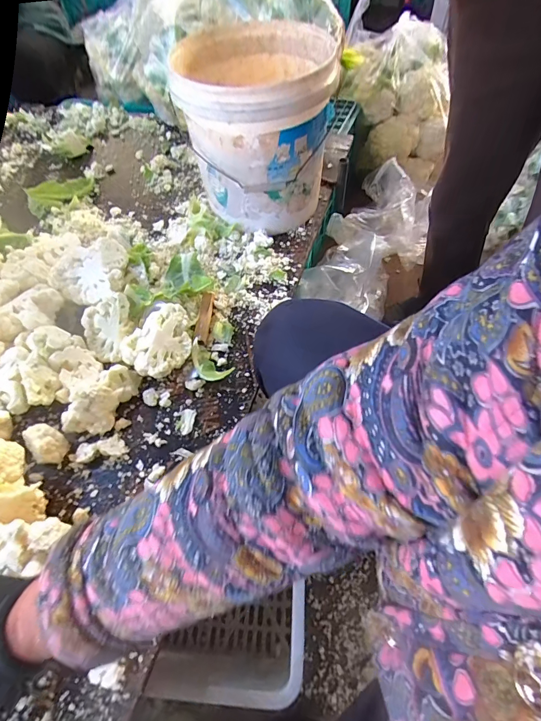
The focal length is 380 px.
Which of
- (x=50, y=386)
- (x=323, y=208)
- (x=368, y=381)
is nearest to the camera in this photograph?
(x=368, y=381)

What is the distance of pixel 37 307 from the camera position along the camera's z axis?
61.2 cm

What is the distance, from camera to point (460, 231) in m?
0.832

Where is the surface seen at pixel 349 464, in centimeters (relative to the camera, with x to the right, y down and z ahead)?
(4.1, 5.4, 19.4)

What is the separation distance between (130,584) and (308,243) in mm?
619

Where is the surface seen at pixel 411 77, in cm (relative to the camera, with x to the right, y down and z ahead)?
(48.3, -96.9, 129.1)

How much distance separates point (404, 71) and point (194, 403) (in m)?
1.382

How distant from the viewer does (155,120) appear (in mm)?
965

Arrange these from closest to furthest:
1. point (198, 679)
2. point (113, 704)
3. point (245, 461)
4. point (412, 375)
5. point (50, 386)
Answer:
point (412, 375) < point (245, 461) < point (113, 704) < point (198, 679) < point (50, 386)

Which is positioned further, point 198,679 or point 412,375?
point 198,679

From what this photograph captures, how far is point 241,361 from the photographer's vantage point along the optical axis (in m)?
0.587

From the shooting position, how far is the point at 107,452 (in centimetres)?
50.3

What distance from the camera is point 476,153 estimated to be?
2.150 ft

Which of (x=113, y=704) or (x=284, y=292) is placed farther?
(x=284, y=292)

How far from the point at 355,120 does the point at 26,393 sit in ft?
4.156

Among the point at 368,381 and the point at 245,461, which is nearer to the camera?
the point at 368,381

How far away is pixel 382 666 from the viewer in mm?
252

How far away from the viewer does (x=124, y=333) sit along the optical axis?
23.32 inches

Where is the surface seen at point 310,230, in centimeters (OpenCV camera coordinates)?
(7.9, -25.5, 74.2)

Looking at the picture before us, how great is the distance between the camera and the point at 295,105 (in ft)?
1.827

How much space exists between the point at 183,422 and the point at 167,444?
0.120 ft

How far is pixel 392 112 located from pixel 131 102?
2.840 ft

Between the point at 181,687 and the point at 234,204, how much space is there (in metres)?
0.703
